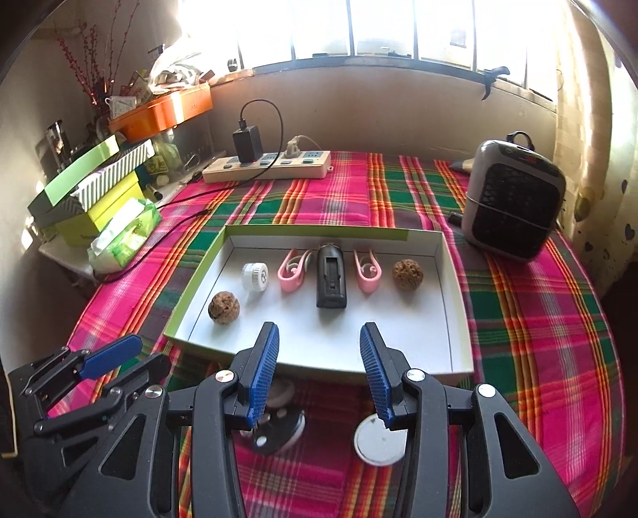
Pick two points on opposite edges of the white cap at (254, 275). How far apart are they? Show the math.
True size ≈ 2.6 cm
Endpoints: (254, 263), (254, 291)
Apparent size = 291 - 263 = 28 px
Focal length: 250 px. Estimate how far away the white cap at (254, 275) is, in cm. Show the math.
Distance = focal length · true size / apparent size = 250 · 2.6 / 28 = 23.2 cm
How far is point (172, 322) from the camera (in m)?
0.181
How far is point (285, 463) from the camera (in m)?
0.131
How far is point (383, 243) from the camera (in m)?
0.248
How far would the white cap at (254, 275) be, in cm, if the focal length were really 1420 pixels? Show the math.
Distance = focal length · true size / apparent size = 1420 · 2.6 / 28 = 131.9 cm
